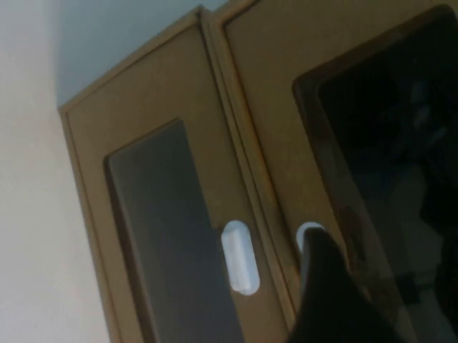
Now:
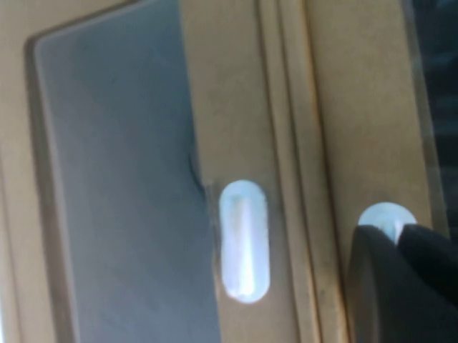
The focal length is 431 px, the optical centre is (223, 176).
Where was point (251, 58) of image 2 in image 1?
[225, 153]
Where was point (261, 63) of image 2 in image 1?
[231, 155]
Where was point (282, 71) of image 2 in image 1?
[242, 157]
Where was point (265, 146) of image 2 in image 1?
[242, 201]
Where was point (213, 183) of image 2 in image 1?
[217, 226]
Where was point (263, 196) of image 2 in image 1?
[246, 228]
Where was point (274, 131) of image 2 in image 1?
[245, 191]
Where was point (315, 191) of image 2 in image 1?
[273, 222]
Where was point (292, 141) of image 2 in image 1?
[255, 195]
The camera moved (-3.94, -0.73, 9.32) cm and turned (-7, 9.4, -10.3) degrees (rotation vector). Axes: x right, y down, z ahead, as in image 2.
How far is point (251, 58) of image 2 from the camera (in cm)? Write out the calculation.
Match in image 1: (225, 153)
Lens distortion: small
Corrected for the turn = (225, 153) rotated by (7, -9.4, 10.3) degrees = (163, 93)
Disparity in x = 163 - 251 = -88 px
Pixels from centre = 163 - 223 = -60 px
Depth = (focal length · move right - pixels from centre · move ahead) / disparity = (431 · (-3.94) - (-60) · 9.32) / (-88) = (-1698.14 - (-559.2)) / (-88) = -1138.94 / (-88) = 12.9 cm
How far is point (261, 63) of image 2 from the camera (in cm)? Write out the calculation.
Match in image 1: (231, 155)
Lens distortion: small
Corrected for the turn = (231, 155) rotated by (7, -9.4, 10.3) degrees = (168, 97)
Disparity in x = 168 - 261 = -93 px
Pixels from centre = 168 - 223 = -55 px
Depth = (focal length · move right - pixels from centre · move ahead) / disparity = (431 · (-3.94) - (-55) · 9.32) / (-93) = (-1698.14 - (-512.6)) / (-93) = -1185.54 / (-93) = 12.7 cm
